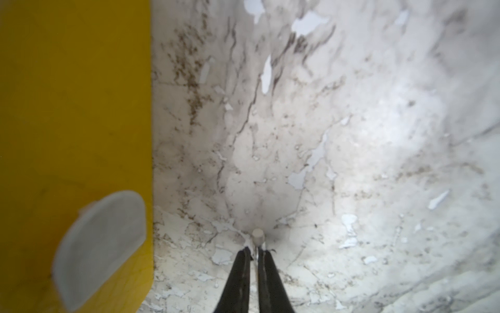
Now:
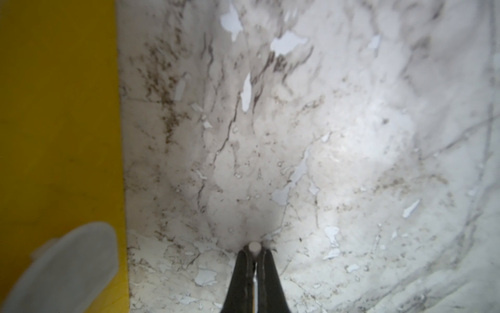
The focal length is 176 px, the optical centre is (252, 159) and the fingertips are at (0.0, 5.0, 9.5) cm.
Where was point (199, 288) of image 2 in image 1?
[215, 266]
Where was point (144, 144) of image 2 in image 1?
[171, 125]
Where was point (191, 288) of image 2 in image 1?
[209, 266]
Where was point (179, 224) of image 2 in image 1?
[200, 203]
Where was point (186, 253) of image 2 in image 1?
[205, 231]
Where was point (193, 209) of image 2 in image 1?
[213, 189]
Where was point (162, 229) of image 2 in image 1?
[184, 206]
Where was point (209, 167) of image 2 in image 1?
[229, 148]
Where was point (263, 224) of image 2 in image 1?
[278, 208]
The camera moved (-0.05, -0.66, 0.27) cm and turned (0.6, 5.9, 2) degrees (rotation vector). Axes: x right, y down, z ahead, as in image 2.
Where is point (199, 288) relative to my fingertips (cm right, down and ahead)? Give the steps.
Match in image 1: (215, 266)
Lens distortion: small, but non-square pixels can throw off triangulation
Depth ≈ 10.9 cm
Right of the camera ≈ -3.3 cm
Down from the camera ≈ 7.5 cm
From the fingertips = (right, down, depth) − fingertips = (-3.3, 7.5, 10.9) − (0.0, 5.0, 9.5) = (-3.3, 2.5, 1.4) cm
Between the fingers? no
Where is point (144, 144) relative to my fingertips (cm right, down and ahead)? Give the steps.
Match in image 1: (171, 125)
Lens distortion: small, but non-square pixels can throw off triangulation
Depth ≈ 7.7 cm
Right of the camera = (x − centre x) × depth ÷ focal length = (144 − 252) × 7.7 ÷ 176 = -4.7 cm
Down from the camera = (y − centre y) × depth ÷ focal length = (144 − 159) × 7.7 ÷ 176 = -0.7 cm
From the fingertips = (right, down, depth) − fingertips = (-4.7, -0.7, 7.7) − (0.0, 5.0, 9.5) = (-4.7, -5.7, -1.8) cm
Between the fingers? no
